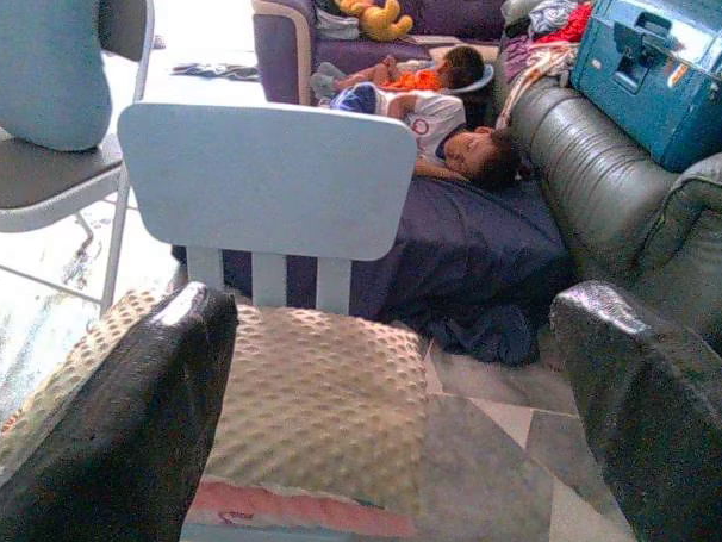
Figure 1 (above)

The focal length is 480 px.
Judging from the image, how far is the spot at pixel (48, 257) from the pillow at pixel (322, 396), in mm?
1131 mm
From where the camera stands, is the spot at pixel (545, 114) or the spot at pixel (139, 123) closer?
The spot at pixel (139, 123)
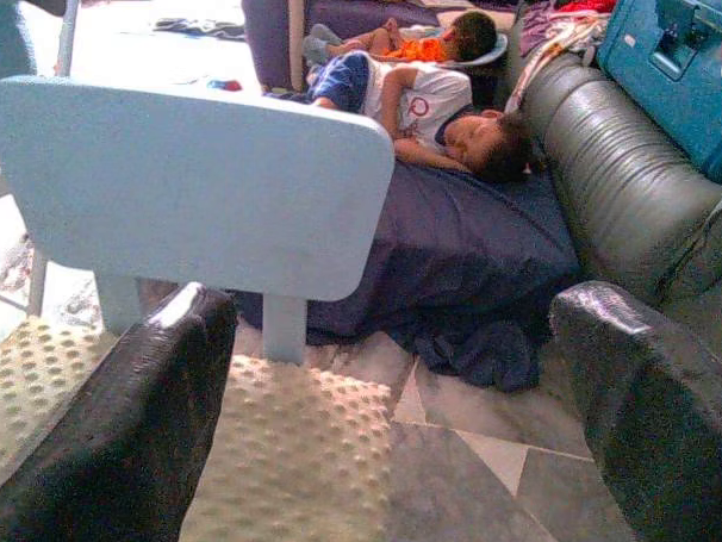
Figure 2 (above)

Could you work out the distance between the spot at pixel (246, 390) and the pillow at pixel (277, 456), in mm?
75 mm
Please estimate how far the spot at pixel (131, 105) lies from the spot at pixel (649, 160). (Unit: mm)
827 mm
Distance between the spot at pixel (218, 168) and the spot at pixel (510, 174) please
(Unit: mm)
817 mm
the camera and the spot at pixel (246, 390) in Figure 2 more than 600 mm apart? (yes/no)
No
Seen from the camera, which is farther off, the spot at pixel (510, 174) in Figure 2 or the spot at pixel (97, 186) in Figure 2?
The spot at pixel (510, 174) in Figure 2
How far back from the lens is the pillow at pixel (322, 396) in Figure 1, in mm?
527 mm
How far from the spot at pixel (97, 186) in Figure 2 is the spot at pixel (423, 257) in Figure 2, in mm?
615 mm
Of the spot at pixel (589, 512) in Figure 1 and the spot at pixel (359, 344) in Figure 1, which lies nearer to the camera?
The spot at pixel (359, 344) in Figure 1
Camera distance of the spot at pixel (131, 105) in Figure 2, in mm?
410 mm
